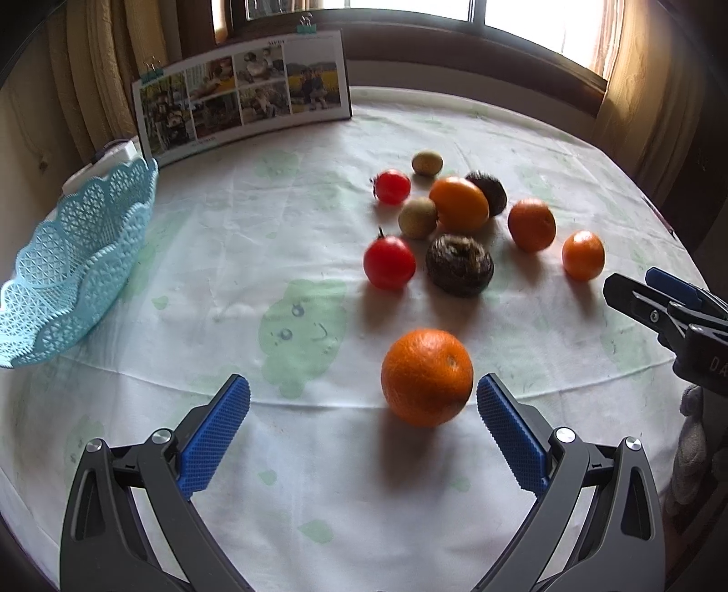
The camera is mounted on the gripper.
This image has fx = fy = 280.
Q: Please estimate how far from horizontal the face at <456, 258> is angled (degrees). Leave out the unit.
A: 26
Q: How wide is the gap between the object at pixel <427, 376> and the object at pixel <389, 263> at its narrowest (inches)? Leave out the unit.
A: 1.6
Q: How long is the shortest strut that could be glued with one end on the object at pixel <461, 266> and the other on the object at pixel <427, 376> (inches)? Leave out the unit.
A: 1.7
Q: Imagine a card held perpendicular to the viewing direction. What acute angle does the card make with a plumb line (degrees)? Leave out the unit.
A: 54
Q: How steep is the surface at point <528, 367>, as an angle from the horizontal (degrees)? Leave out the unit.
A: 0
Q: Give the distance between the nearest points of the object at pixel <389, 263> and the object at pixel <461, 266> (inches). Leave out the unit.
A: 0.4
